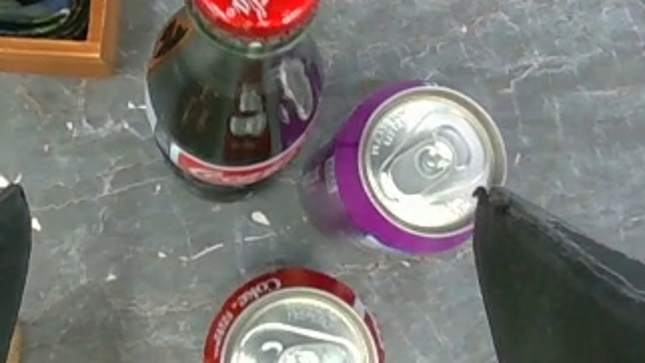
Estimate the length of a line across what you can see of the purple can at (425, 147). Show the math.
Actual size: about 6.1 cm
Opposite edges: (369, 235), (461, 94)
Size in the image = sqrt((461 - 369)^2 + (235 - 94)^2) = 168 px
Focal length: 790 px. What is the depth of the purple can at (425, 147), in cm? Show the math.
Distance from the camera = focal length * actual size / size in the image = 790 * 6.1 / 168 = 28.7 cm
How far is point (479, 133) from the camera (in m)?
0.282
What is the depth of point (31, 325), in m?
0.371
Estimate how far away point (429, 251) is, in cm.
28.8
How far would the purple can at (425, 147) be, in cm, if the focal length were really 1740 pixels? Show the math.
Distance from the camera = focal length * actual size / size in the image = 1740 * 6.1 / 168 = 63.2 cm
